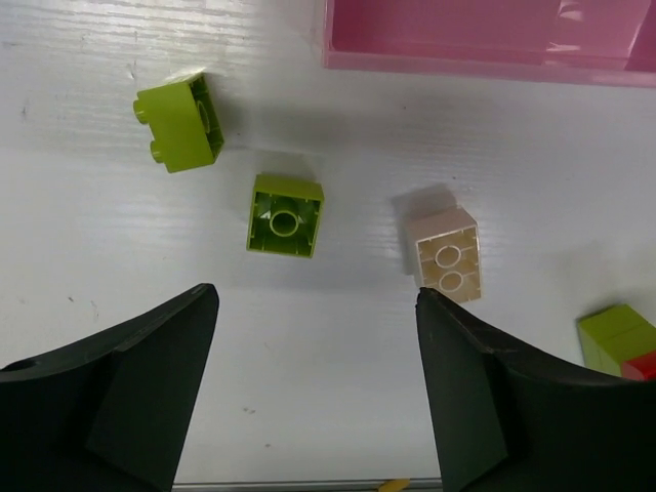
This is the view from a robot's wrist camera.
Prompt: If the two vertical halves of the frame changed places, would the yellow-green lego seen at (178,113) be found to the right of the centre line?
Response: yes

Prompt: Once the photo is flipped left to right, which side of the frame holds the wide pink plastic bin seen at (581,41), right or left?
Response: left

